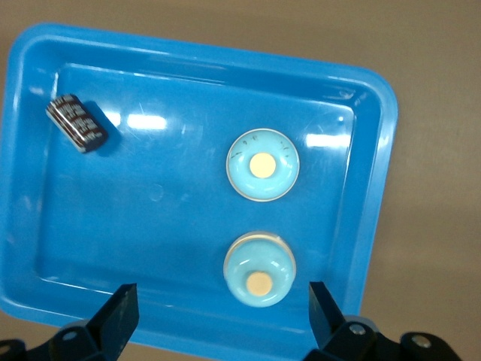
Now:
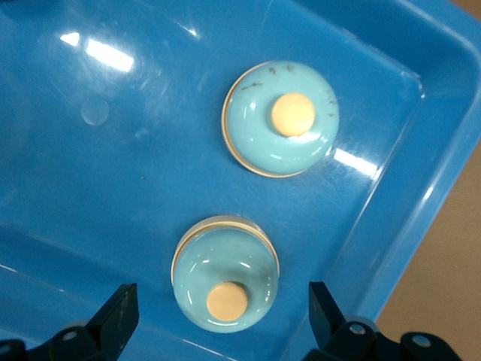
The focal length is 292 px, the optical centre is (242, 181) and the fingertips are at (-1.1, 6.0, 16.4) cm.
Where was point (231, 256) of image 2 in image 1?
[255, 256]
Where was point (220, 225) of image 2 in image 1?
[246, 239]
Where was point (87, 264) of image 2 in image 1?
[175, 284]
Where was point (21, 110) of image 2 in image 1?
[116, 205]
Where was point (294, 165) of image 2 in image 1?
[281, 188]
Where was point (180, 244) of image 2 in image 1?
[226, 257]
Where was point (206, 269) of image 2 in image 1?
[242, 268]
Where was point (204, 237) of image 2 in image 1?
[238, 249]
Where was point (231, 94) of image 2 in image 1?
[228, 160]
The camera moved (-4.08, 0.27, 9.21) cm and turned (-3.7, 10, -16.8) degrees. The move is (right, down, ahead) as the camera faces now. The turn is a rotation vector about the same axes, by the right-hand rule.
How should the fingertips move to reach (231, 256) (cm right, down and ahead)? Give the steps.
In image 1: (255, 256)
Lens distortion: small
Without the rotation = (255, 256) rotated by (3.7, -10, 16.8) degrees = (185, 230)
Shift in x = 185 - 231 = -46 px
Pixels from centre = 185 - 242 = -57 px
Depth = (focal length · move right - pixels from centre · move ahead) / shift = (292 · (-4.08) - (-57) · 9.21) / (-46) = (-1191.36 - (-524.97)) / (-46) = -666.39 / (-46) = 14.5 cm
Right of the camera = (x - centre x) · depth / focal length = (231 - 242) · 14.5 / 292 = -0.5 cm
Down from the camera = (y - centre y) · depth / focal length = (256 - 181) · 14.5 / 292 = 3.7 cm
From the fingertips = (right, down, depth) - fingertips = (-0.5, 3.7, 14.5) - (-1.1, 6.0, 16.4) = (0.6, -2.3, -1.9) cm
Between the fingers? no
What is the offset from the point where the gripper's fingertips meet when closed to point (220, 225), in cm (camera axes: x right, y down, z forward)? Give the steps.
In image 1: (246, 239)
Lens distortion: small
Without the rotation = (246, 239) rotated by (3.7, -10, 16.8) degrees = (181, 212)
Shift in x = 181 - 220 = -39 px
Pixels from centre = 181 - 242 = -61 px
Depth = (focal length · move right - pixels from centre · move ahead) / shift = (292 · (-4.08) - (-61) · 9.21) / (-39) = (-1191.36 - (-561.81)) / (-39) = -629.55 / (-39) = 16.1 cm
Right of the camera = (x - centre x) · depth / focal length = (220 - 242) · 16.1 / 292 = -1.2 cm
Down from the camera = (y - centre y) · depth / focal length = (225 - 181) · 16.1 / 292 = 2.4 cm
From the fingertips = (right, down, depth) - fingertips = (-1.2, 2.4, 16.1) - (-1.1, 6.0, 16.4) = (-0.1, -3.6, -0.3) cm
Between the fingers? no
